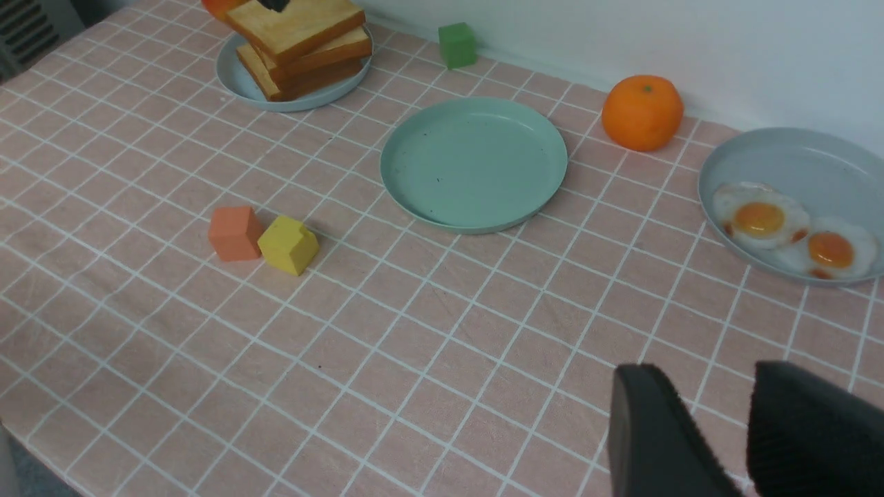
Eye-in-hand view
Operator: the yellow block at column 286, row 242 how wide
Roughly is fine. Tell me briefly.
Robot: The yellow block at column 286, row 242 has a width of 5cm.
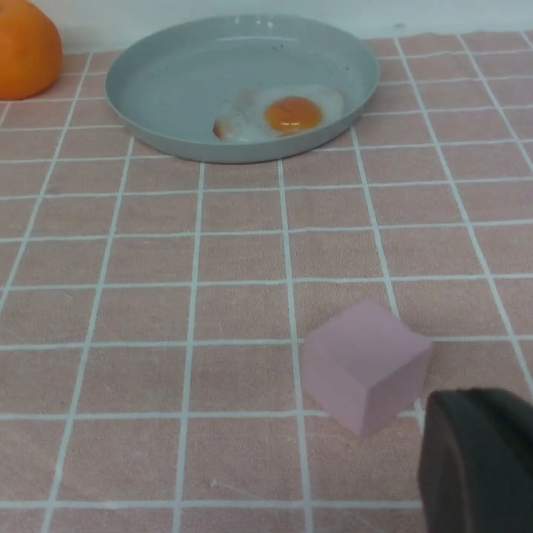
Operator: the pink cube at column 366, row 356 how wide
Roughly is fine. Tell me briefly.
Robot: The pink cube at column 366, row 356 has a width of 5cm.
